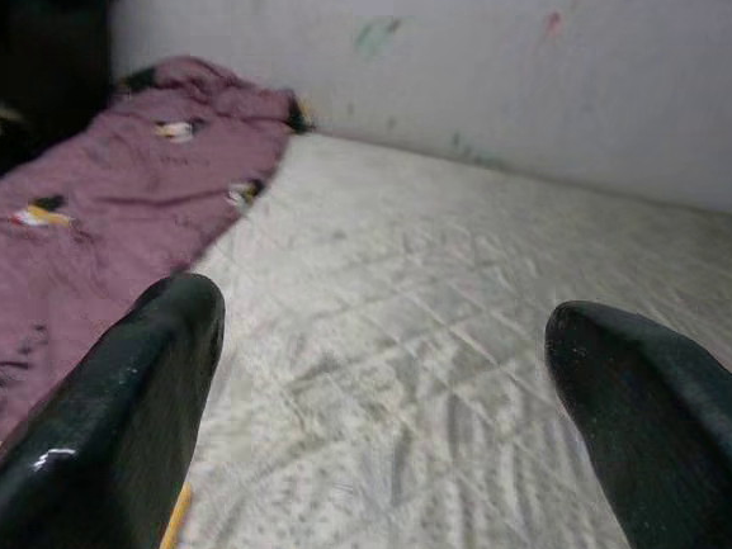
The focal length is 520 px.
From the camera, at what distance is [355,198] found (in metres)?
1.09

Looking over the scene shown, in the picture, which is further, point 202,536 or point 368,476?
point 368,476

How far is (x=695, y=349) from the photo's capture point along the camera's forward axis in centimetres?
7.3

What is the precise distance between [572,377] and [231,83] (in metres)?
1.40

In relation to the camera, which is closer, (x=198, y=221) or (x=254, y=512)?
(x=254, y=512)

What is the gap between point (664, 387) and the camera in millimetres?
69

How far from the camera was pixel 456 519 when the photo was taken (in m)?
0.49

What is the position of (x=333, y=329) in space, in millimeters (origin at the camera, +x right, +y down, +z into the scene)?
(-46, 75, 709)

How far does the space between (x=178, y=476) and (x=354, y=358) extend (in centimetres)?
58.9

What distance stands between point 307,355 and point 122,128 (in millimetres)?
746

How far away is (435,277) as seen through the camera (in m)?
0.88

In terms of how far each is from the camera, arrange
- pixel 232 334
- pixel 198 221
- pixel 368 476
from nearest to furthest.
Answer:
1. pixel 368 476
2. pixel 232 334
3. pixel 198 221

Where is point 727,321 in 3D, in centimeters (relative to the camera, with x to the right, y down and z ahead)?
(65.0, 8.5, 93.5)

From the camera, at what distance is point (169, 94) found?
4.171 feet

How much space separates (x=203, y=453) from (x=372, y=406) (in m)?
0.19

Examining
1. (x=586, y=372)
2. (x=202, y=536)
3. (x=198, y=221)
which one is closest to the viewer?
(x=586, y=372)

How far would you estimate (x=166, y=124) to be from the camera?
1146 mm

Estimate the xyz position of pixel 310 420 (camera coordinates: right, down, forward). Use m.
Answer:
(-0.062, 0.161, 0.567)

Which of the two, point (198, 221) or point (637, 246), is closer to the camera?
point (198, 221)

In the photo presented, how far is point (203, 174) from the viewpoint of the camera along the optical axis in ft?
3.24

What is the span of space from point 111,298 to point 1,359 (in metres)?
0.14

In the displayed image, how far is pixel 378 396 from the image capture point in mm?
616

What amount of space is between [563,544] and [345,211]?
703mm
